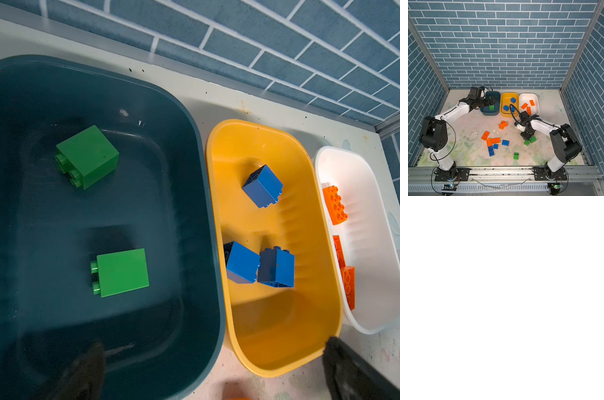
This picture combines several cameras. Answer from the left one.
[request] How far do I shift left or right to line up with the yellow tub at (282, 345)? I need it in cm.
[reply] Right 7.9 centimeters
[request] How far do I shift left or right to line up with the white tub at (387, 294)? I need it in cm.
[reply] Right 27.3 centimeters
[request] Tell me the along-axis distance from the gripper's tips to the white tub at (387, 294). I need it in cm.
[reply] 19.6 centimeters
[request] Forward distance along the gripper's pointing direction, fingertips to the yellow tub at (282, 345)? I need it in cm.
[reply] 10.1 centimeters
